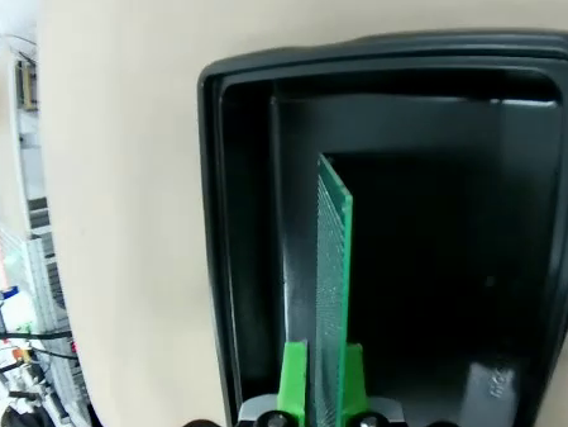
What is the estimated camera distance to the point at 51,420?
138.6cm

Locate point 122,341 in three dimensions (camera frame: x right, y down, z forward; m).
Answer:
(-0.145, 0.111, 0.374)

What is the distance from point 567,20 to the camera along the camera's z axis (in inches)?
3.98

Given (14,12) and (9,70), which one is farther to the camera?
(14,12)

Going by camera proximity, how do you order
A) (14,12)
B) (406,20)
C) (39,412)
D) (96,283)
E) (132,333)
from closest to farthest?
1. (406,20)
2. (132,333)
3. (96,283)
4. (39,412)
5. (14,12)

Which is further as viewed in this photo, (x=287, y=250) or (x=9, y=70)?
(x=9, y=70)

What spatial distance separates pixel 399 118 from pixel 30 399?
1.831 m

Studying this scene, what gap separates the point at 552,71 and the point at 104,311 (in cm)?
39.6

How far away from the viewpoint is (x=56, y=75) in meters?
0.386

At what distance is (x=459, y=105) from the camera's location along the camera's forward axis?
12.9 centimetres

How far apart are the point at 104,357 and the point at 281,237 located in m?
0.324

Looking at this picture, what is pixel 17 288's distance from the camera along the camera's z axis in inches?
58.72

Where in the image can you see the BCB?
(334, 261)

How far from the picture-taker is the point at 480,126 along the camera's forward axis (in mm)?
125

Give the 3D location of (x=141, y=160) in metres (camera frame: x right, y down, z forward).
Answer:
(-0.092, -0.035, 0.282)

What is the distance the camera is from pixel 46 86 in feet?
1.361

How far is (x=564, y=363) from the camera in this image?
118mm

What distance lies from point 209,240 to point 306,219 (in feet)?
0.132
